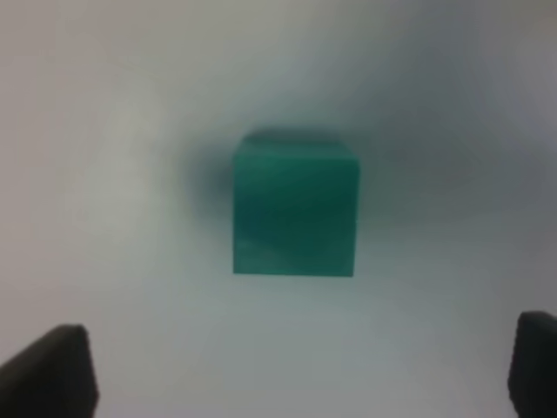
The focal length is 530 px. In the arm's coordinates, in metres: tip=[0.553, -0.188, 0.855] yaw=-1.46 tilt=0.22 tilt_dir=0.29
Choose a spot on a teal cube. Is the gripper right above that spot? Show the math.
Teal cube: at (295, 210)
Going straight down, the gripper lands at: (289, 267)
Offset right in the picture ≈ 0.002 m
Offset up in the picture ≈ 0.020 m
Picture right, in the arm's axes = (cos(yaw), sin(yaw)) = (cos(-1.46), sin(-1.46)) = (0.111, -0.994)
Picture up, in the arm's axes = (-sin(yaw), cos(yaw)) = (0.994, 0.111)
Move = offset right × picture right + offset up × picture up = 0.002 × (0.111, -0.994) + 0.020 × (0.994, 0.111) = (0.020, 0.000) m
Target = tip + move = (0.553, -0.188) + (0.020, 0.000) = (0.573, -0.188) m
Distance to move = √(0.020² + 0.000²) = 0.02000 m
Lined up (within 0.02 m)? 0.02000 ≥ 0.02, so no
